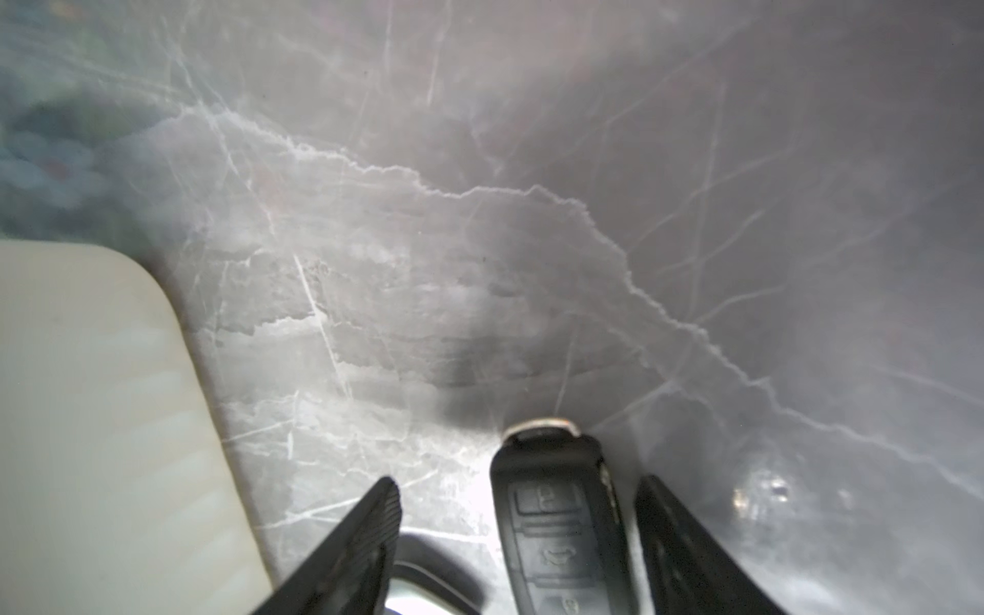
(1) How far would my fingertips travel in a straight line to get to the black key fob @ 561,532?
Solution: roughly 1.8 centimetres
